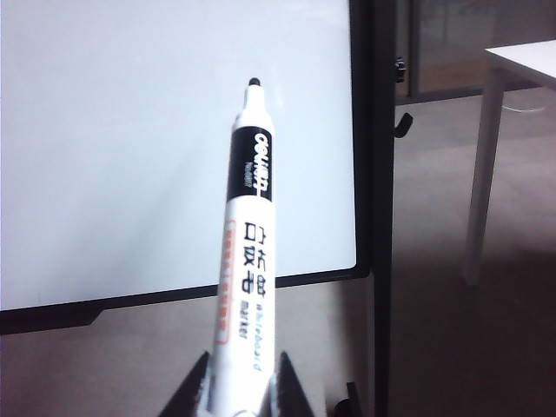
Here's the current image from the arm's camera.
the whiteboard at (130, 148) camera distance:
38.5 centimeters.
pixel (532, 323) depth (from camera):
121.4 centimeters.
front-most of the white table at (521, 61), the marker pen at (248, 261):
The marker pen.
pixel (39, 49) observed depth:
33.8 centimeters.
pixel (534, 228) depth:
161.6 centimeters.
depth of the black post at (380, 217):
42.6 centimeters.
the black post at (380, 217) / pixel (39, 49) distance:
35.6 centimeters.
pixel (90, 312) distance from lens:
47.4 centimeters.
